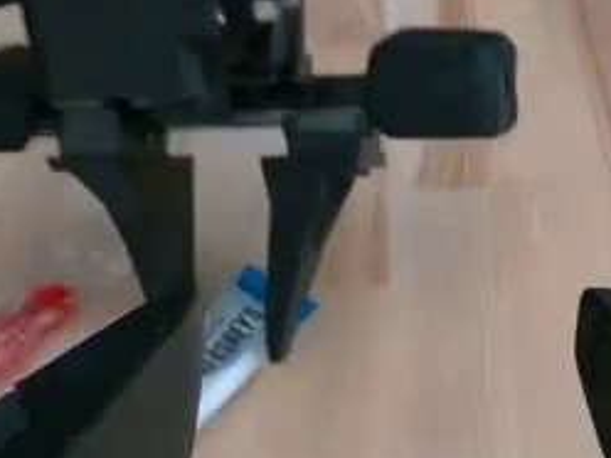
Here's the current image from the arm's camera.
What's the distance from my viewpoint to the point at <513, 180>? 33.0 cm
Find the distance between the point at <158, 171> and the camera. 28.0 cm
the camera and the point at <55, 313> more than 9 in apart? yep
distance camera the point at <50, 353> 29.4 cm
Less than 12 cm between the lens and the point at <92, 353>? yep
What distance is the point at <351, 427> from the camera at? 27.0 cm
